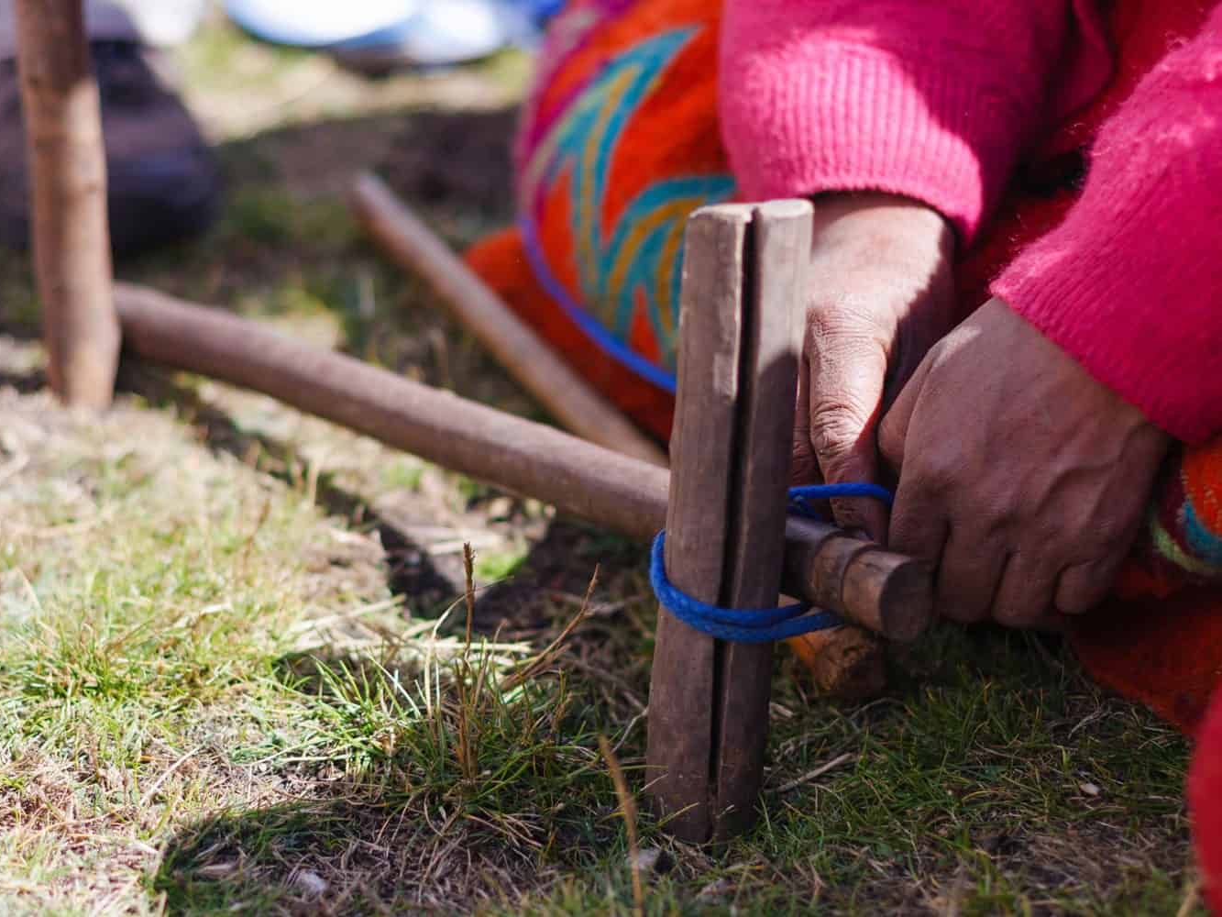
Not the pixel distance, the real one: how far is the ribbed cuff of sweater near (867,129) from the wooden stake near (489,443)? Answer: 22.3 centimeters
Tell me the distance from the camera to the wooden stake near (489,443). Answer: 89.0 centimeters
Is point (1108,645) nearer to the point the photo was taken from than the wooden peg near (724,509)? Answer: No
When you look at this picture and think about how far things are from the camera, which would you say is nearer, the ribbed cuff of sweater near (867,129) or the blurred shoe near (133,151)? Answer: The ribbed cuff of sweater
By how much does the camera's distance to point (333,75) exceed its distance to point (1109,530)? Answer: 100.0 centimeters
How long would a straight line from the blue rope near (762,616) to the blurred shoe near (133,151) be? Answer: 67.4 centimeters
Measure the straight-line distance from point (1108,645) to the wooden peg near (724,509). Answer: 20.8 centimeters
